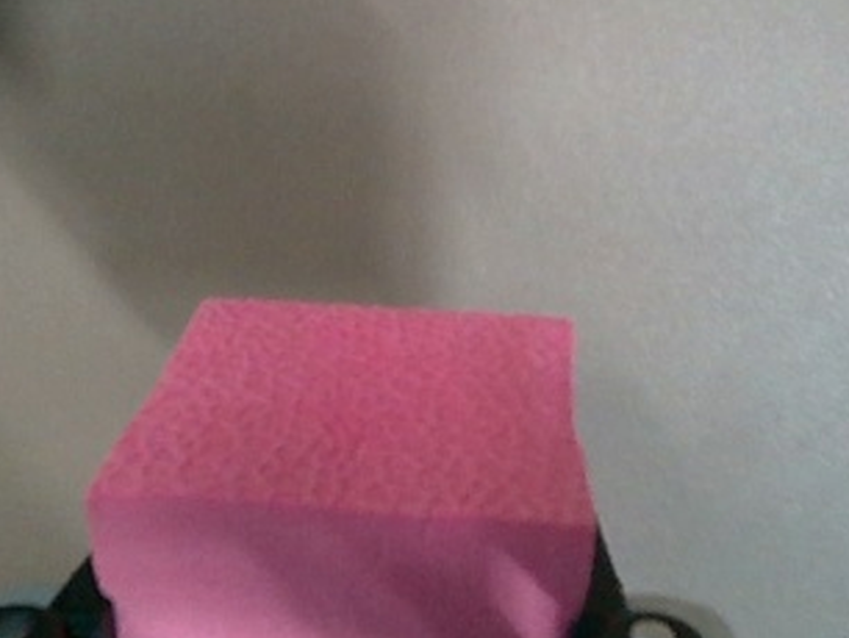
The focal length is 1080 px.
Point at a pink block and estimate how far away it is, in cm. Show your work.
Location: (345, 509)
Edge pixels: (95, 561), (589, 561)
Span in the image = 589 − 95 = 494 px
Actual span ≈ 5.7 cm
Distance from the camera = focal length × actual span / span in the image = 1080 × 5.7 / 494 = 12.5 cm
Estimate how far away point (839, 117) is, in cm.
22.7
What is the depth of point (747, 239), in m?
0.235
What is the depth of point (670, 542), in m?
0.256
